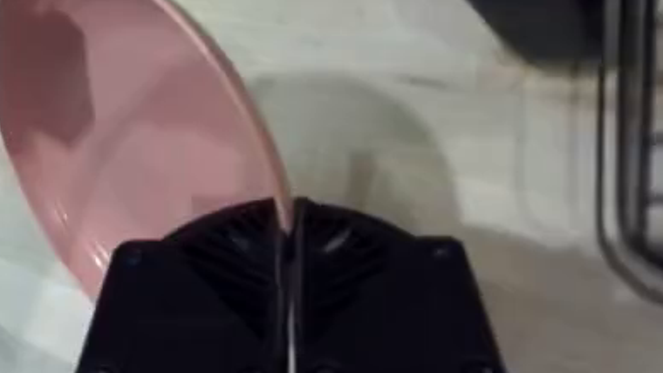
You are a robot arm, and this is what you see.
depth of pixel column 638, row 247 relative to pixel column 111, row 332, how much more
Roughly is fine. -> Depth difference is 171 mm.
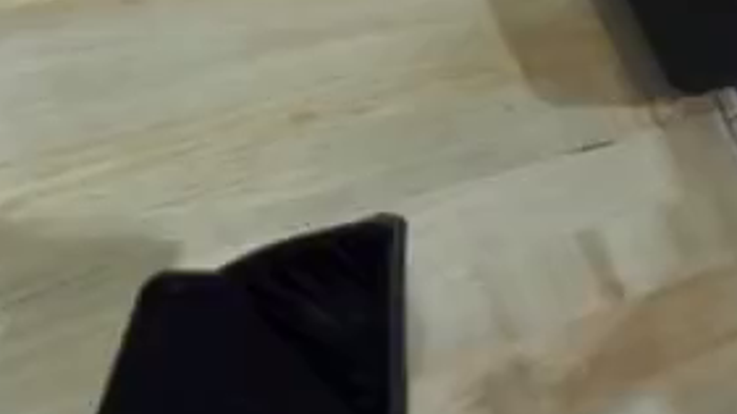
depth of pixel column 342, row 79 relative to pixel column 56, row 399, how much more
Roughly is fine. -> Depth difference is 70 mm.
